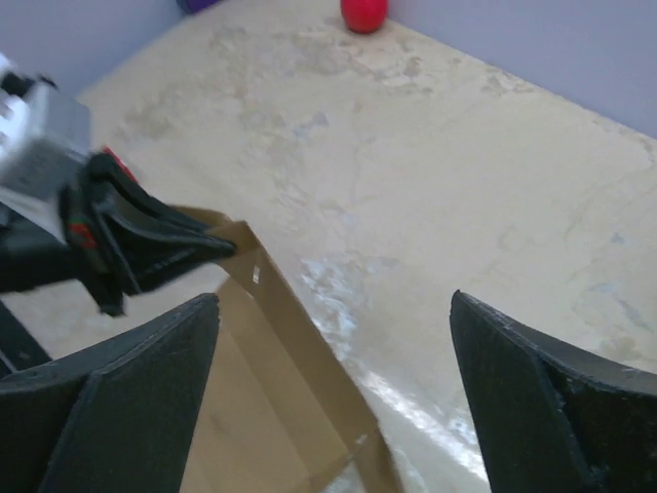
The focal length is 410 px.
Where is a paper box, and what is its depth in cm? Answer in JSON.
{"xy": [285, 418], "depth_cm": 41.1}
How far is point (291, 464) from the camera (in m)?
0.392
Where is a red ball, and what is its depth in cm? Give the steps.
Location: (363, 15)
Edge pixels: (343, 16), (385, 16)
Apparent size = 385 - 343 = 42 px
Actual size ≈ 6.7 cm
Distance = focal length · actual size / apparent size = 410 · 6.7 / 42 = 65.4 cm
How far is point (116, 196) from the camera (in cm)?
24.2
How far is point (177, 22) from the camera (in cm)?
72.5
